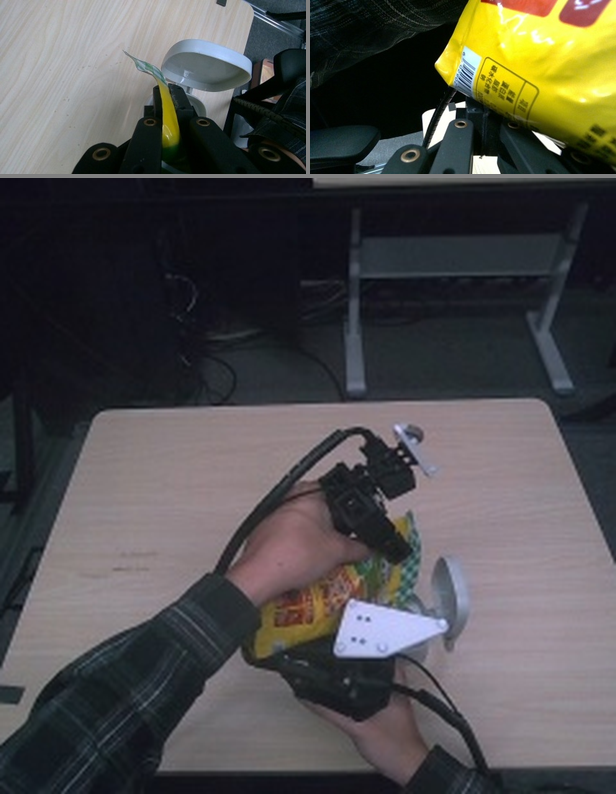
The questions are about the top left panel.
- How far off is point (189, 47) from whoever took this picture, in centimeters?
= 11.8
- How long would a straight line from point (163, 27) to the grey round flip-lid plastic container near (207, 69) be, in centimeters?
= 19.4
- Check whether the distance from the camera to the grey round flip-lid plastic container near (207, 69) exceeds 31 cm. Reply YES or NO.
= NO
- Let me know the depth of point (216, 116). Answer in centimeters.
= 29.9
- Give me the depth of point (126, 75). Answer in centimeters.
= 28.4
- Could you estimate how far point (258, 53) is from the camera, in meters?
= 1.122
